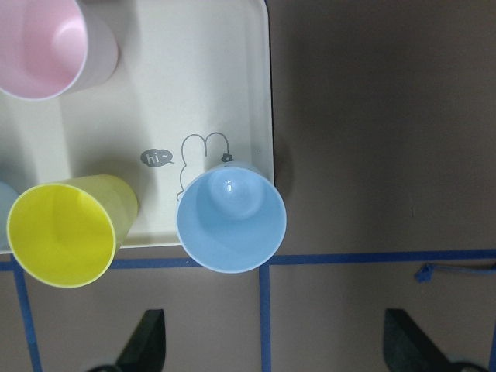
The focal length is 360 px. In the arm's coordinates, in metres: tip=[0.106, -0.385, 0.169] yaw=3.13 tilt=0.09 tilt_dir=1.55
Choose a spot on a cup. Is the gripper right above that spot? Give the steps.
Cup: at (67, 226)
Where the gripper would land: (267, 235)
Error right in the picture ≈ -0.165 m
Error up in the picture ≈ -0.001 m
Picture right, in the arm's axes = (cos(yaw), sin(yaw)) = (cos(3.13), sin(3.13)) = (-1.000, 0.012)
Picture up, in the arm's axes = (-sin(yaw), cos(yaw)) = (-0.012, -1.000)
Move = error right * picture right + error up * picture up = -0.165 * (-1.000, 0.012) + (-0.001) * (-0.012, -1.000) = (0.165, -0.001) m
New position = tip + move = (0.106, -0.385) + (0.165, -0.001) = (0.271, -0.386) m
Length of the move = sqrt(0.165^2 + (-0.001)^2) = 0.165 m
Lined up (within 0.02 m)? 0.165 >= 0.02, so no
